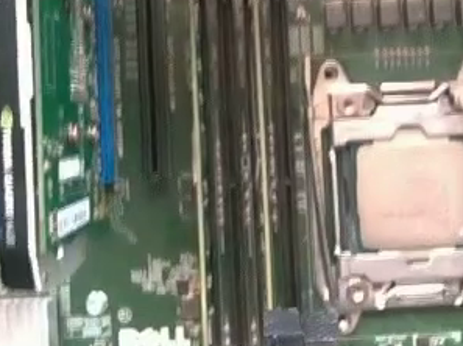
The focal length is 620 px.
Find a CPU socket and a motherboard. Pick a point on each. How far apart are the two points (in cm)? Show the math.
CPU socket: at (413, 223), depth ≈ 23.0 cm
Motherboard: at (136, 98), depth ≈ 23.8 cm
Difference across the image ≈ 11.5 cm
Depth difference = 23.8 - 23.0 = 0.8 cm
Straight-line distance = √(difference across the image² + depth difference²) = √(11.5² + 0.8²) = 11.5 cm
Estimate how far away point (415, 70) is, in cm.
23.9
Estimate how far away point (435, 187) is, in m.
0.231
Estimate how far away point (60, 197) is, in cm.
17.7
